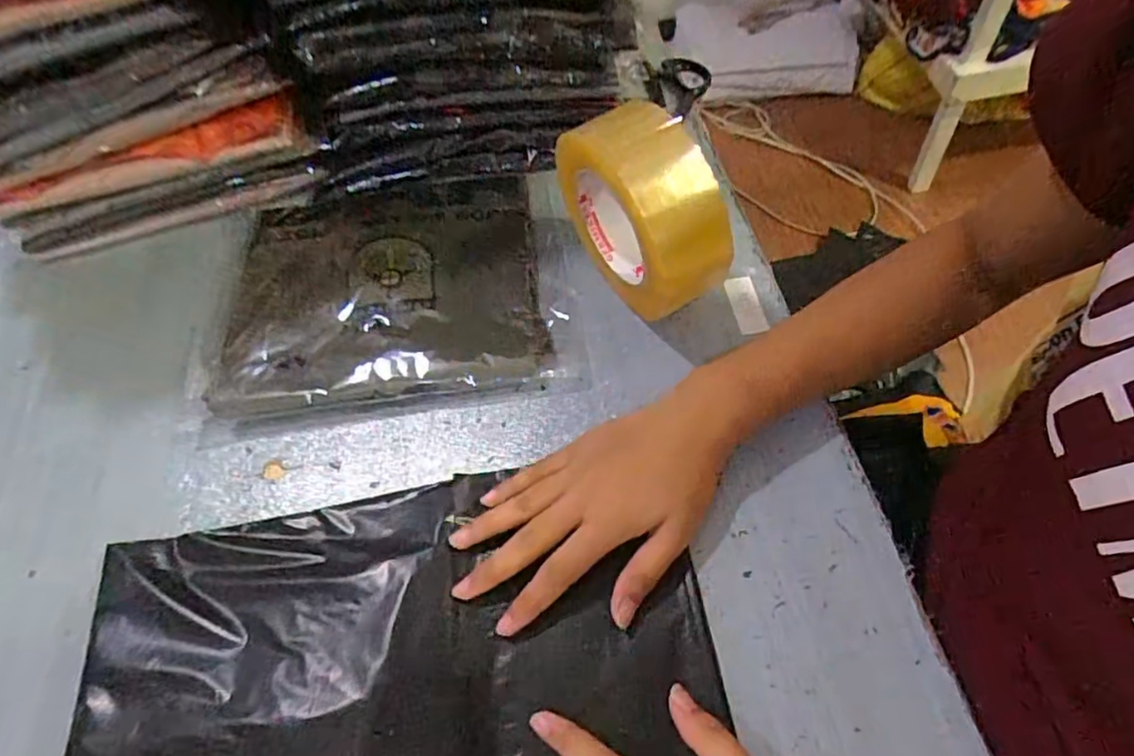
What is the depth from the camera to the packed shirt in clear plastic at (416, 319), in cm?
45.7
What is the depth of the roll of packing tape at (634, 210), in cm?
40.6
